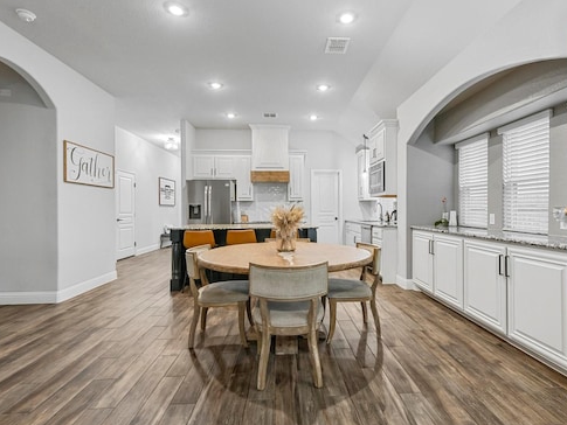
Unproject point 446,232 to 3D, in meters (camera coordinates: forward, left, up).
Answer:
(3.46, -1.74, -0.22)

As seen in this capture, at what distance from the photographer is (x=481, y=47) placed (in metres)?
2.84

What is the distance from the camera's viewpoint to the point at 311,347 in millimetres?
2071

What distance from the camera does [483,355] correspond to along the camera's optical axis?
8.01 feet

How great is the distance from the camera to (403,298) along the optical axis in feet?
13.3

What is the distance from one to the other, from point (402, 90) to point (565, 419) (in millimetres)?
3783

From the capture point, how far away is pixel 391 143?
4.82 metres

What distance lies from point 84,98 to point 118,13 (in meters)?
1.94

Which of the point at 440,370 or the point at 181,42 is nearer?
the point at 440,370

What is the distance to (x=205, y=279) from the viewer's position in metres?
2.98

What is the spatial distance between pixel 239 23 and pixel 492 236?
300 centimetres

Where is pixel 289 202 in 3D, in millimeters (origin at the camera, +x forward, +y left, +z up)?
(7258, -144, 222)

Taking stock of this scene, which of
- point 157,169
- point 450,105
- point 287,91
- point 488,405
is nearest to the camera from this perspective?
point 488,405

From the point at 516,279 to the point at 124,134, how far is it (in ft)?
25.5

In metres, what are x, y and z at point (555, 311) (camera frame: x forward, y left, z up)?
(2.08, -1.78, -0.64)

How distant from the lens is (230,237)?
4.28m

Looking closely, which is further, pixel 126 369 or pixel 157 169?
pixel 157 169

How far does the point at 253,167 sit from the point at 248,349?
4.63 m

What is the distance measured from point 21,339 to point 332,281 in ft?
8.88

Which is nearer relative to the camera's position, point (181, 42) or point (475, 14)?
point (475, 14)

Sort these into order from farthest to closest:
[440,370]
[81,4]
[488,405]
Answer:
[81,4] → [440,370] → [488,405]

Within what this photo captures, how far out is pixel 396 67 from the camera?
3.80m

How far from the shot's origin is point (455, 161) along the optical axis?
4.48 meters
